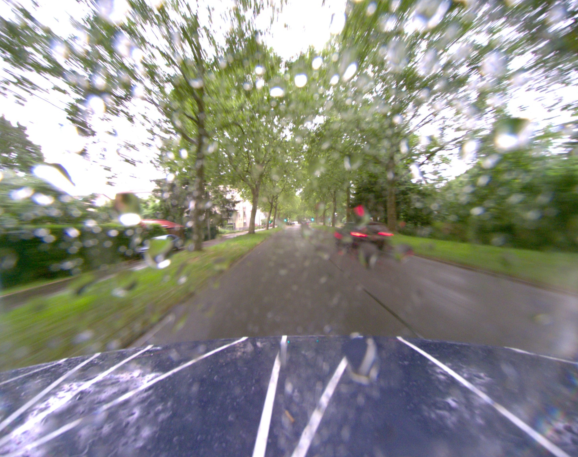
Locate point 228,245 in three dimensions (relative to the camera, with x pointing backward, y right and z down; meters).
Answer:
(-15.65, -4.26, 1.22)

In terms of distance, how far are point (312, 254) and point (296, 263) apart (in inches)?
96.5

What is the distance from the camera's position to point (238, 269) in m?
8.09

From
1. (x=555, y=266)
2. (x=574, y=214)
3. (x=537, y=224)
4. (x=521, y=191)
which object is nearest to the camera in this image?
(x=555, y=266)

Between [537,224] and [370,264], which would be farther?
[537,224]

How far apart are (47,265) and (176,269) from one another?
7191 mm

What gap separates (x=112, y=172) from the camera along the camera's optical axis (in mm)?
11037

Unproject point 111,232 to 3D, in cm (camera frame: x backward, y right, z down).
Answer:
(-1342, -1084, 27)

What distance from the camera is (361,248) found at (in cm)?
878

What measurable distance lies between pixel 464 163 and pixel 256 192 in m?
21.0

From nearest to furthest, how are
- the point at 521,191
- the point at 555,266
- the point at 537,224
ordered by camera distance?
1. the point at 555,266
2. the point at 537,224
3. the point at 521,191

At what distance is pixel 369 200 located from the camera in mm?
35072

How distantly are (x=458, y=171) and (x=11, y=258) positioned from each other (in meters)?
31.2

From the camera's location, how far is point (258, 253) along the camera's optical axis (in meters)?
12.0

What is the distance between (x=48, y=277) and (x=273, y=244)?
11940mm

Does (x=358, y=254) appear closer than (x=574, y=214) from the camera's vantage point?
Yes

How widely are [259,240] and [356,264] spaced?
34.9 feet

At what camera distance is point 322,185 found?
1386 inches

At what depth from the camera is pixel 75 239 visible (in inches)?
439

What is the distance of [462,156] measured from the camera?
70.2 feet

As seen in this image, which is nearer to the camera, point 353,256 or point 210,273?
point 210,273

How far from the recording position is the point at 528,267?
6395mm

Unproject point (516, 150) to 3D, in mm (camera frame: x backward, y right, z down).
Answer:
(-15220, 15250, -5239)
